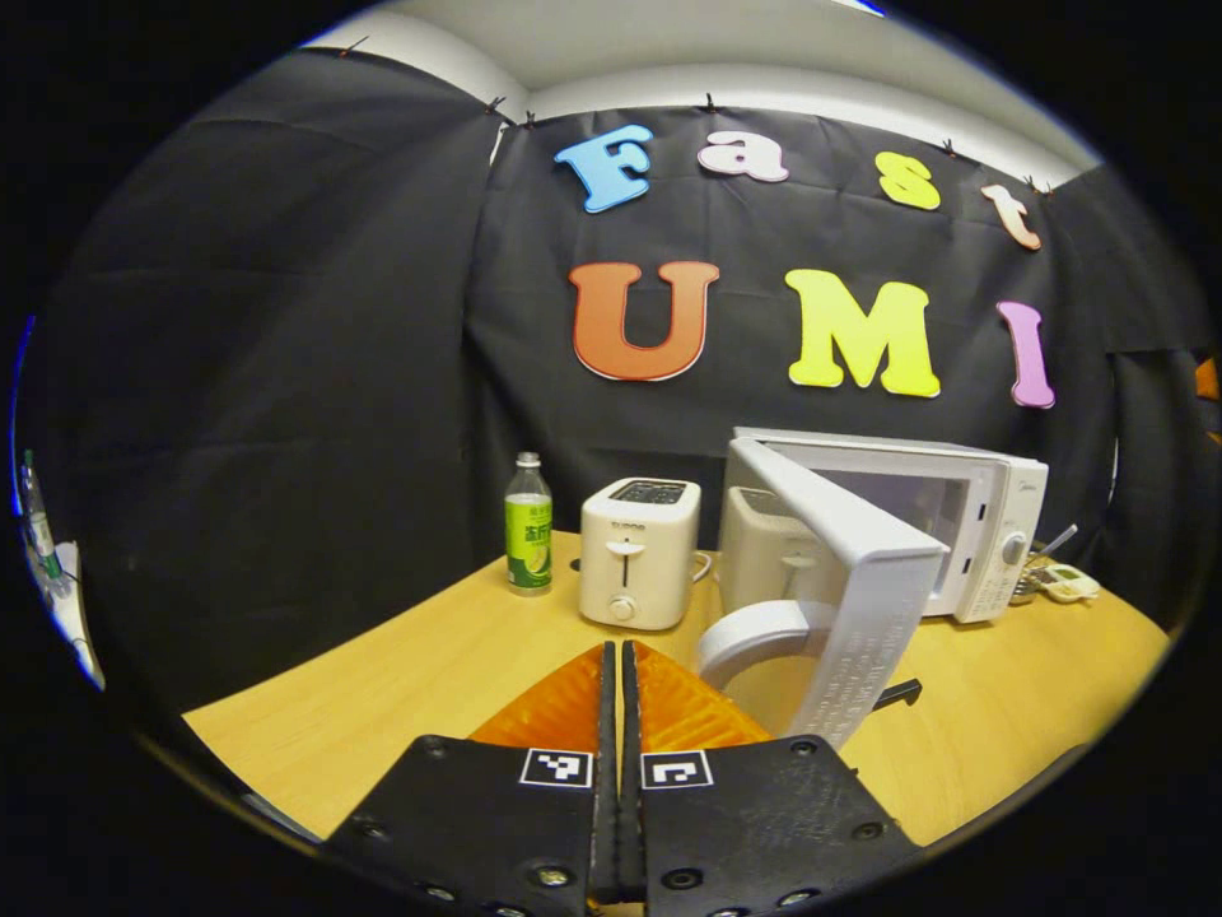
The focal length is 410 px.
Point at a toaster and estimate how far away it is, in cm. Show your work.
Pixel: (640, 513)
Edge pixels: (582, 549), (693, 557)
Size in pixels = sqrt((693 - 582)**2 + (557 - 549)**2) = 111 px
Physical size ~ 11.6 cm
Depth = focal length * physical size / size in pixels = 410 * 11.6 / 111 = 42.8 cm
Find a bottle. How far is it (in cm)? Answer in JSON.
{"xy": [527, 501], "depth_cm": 46.9}
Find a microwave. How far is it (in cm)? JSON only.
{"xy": [962, 492], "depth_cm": 34.4}
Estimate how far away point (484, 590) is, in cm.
48.7
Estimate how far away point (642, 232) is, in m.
0.755
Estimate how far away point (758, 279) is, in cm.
72.1
